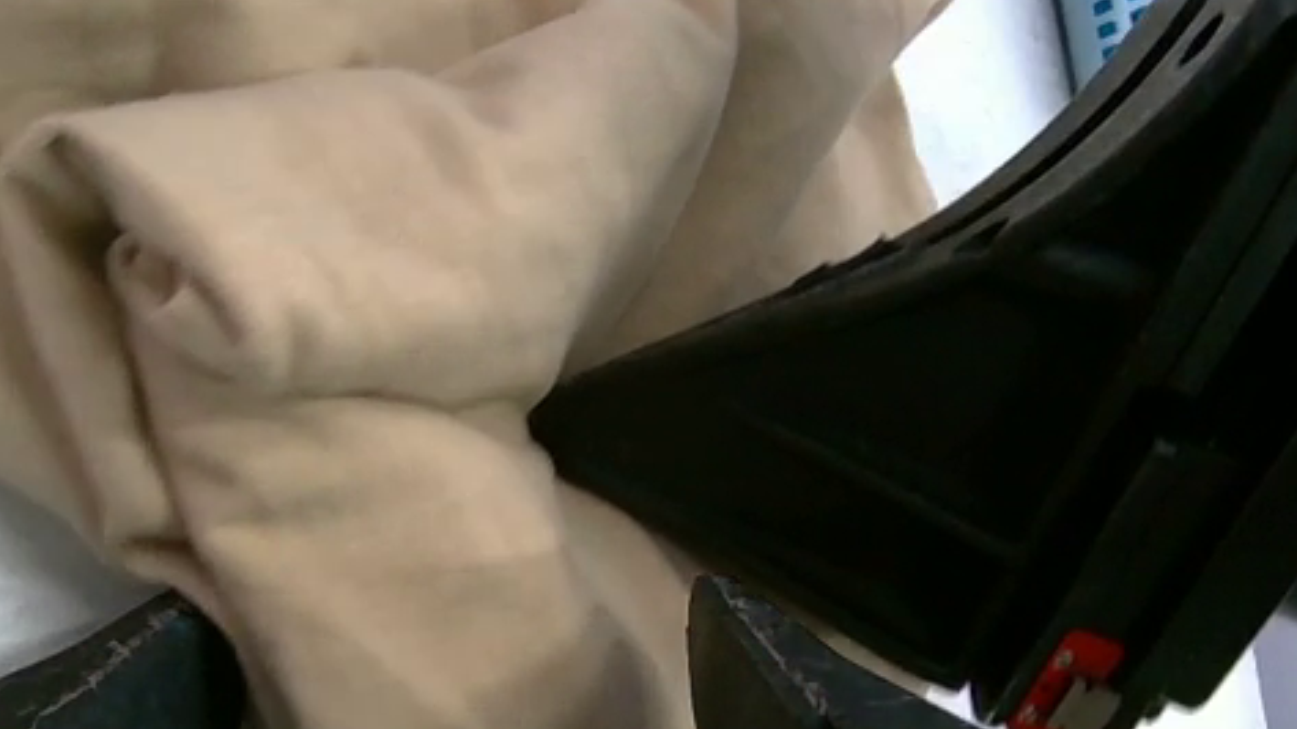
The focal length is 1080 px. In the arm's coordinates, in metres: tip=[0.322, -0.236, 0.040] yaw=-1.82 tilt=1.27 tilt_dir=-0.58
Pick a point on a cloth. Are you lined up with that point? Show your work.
Cloth: pixel (212, 154)
Where the gripper would land if it went straight down: (461, 594)
Gap right in the picture ≈ -0.050 m
Gap up in the picture ≈ 0.042 m
Picture right, in the arm's axes = (cos(yaw), sin(yaw)) = (cos(-1.82), sin(-1.82)) = (-0.247, -0.969)
Picture up, in the arm's axes = (-sin(yaw), cos(yaw)) = (0.969, -0.247)
Move = gap right × picture right + gap up × picture up = -0.050 × (-0.247, -0.969) + 0.042 × (0.969, -0.247) = (0.053, 0.038) m
New position = tip + move = (0.322, -0.236) + (0.053, 0.038) = (0.375, -0.198) m
Distance to move = √(0.053² + 0.038²) = 0.065 m
Lined up (within 0.02 m)? 0.065 ≥ 0.02, so no
